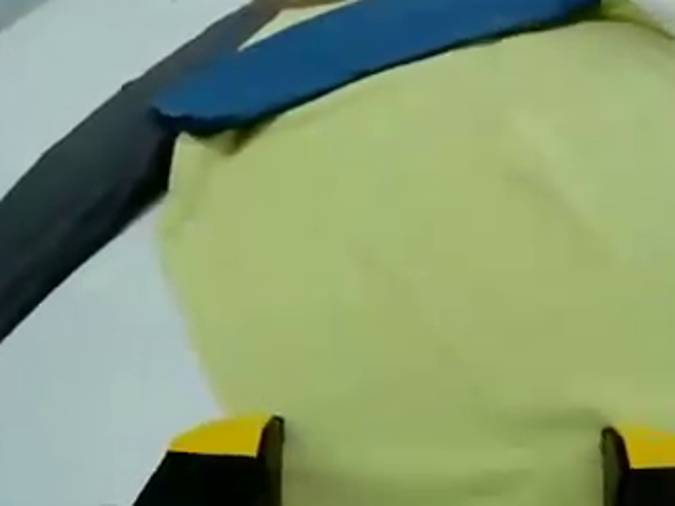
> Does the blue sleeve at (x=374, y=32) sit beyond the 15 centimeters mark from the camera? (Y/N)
Y
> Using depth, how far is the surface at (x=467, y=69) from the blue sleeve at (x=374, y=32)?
~7.3 centimeters
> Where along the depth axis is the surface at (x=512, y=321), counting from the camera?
~13.5 centimeters
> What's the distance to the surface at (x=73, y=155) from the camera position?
~24.6 centimeters
